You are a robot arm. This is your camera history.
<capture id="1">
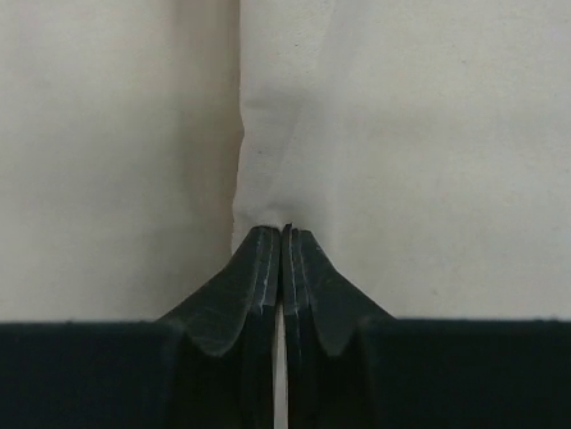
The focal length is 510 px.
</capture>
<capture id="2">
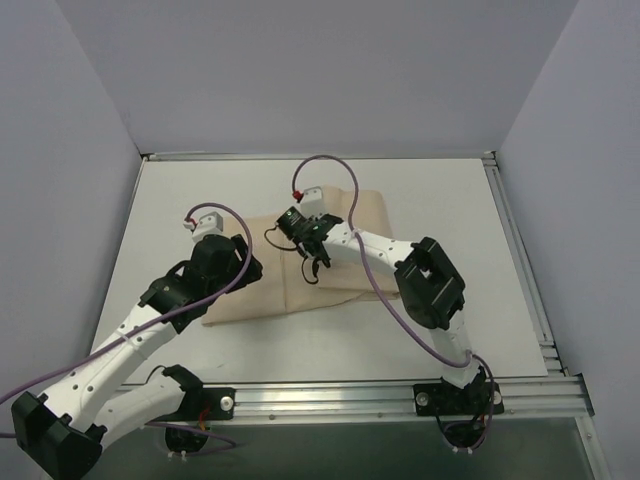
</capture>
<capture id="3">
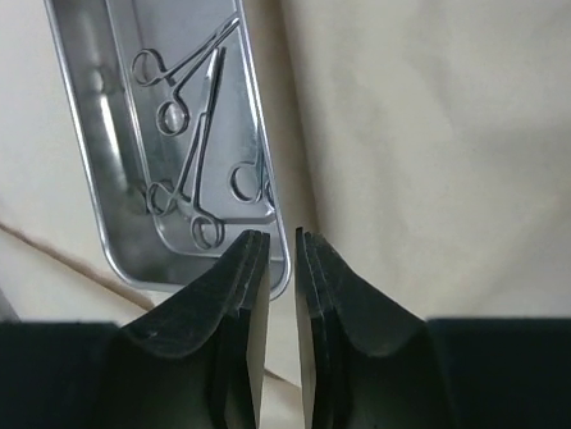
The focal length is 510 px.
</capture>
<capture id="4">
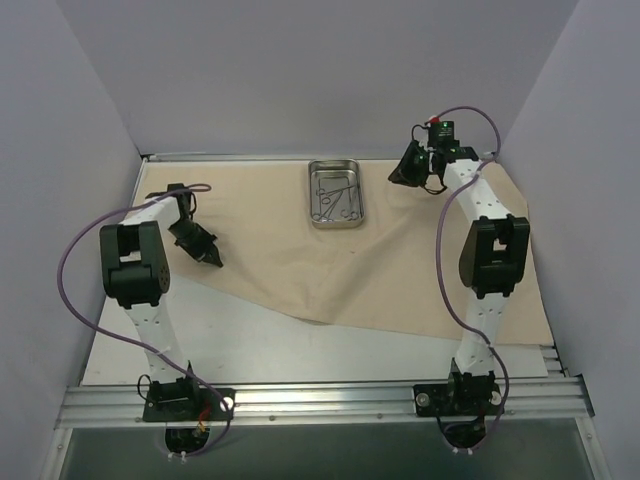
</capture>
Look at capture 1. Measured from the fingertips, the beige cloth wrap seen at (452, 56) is 10 centimetres away.
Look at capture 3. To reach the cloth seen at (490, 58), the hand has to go right.
